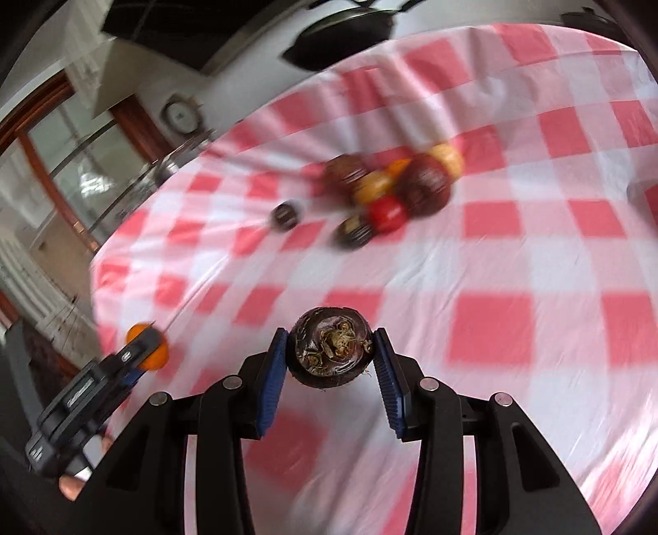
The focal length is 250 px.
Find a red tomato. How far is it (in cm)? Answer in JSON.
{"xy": [387, 214], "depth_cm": 23.3}
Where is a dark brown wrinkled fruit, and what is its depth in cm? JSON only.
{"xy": [330, 342], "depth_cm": 10.9}
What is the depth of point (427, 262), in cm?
20.1
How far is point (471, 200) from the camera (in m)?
0.225
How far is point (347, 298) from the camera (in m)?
0.216
